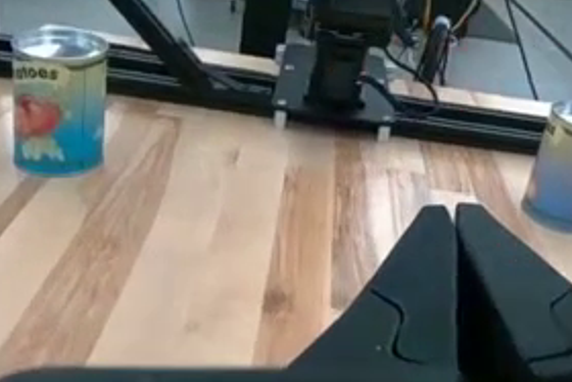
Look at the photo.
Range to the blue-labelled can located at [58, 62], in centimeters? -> Depth: 48.8 cm.
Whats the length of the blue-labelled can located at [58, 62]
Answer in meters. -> 0.118 m, roughly.
